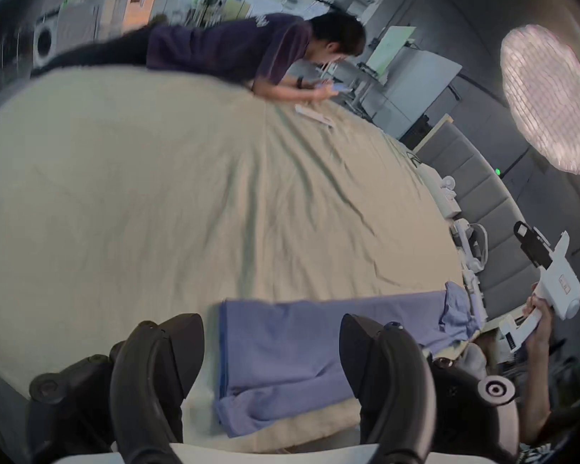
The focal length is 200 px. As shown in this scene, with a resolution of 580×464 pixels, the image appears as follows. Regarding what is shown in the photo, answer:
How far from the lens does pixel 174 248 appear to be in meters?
0.185

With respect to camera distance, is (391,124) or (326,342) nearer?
(326,342)

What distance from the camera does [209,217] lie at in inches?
8.84

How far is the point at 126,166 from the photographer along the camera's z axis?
19.9 centimetres

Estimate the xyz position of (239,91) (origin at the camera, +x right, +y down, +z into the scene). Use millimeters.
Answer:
(-138, -401, 470)

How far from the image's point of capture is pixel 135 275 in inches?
5.90

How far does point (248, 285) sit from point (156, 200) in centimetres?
14.7

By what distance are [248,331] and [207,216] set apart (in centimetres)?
13.7

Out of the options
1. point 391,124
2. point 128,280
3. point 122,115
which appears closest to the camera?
point 128,280

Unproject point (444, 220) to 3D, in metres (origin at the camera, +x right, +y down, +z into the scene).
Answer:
(0.686, -0.045, 0.730)

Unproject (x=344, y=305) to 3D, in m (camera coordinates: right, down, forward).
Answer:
(0.072, 0.095, 0.246)

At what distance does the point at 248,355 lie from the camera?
16.2cm

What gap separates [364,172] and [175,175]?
46.5 centimetres

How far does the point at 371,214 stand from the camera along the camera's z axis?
1.337 ft

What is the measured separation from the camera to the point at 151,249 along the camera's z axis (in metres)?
0.171

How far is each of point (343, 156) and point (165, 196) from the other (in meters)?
0.446

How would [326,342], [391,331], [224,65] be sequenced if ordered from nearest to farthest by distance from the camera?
[391,331] < [326,342] < [224,65]

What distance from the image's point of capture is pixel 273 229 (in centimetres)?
26.0

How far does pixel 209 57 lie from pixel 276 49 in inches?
7.84

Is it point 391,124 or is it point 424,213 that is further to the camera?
point 391,124

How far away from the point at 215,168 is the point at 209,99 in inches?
10.06

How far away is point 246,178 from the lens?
0.287 meters

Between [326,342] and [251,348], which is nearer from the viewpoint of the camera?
[251,348]
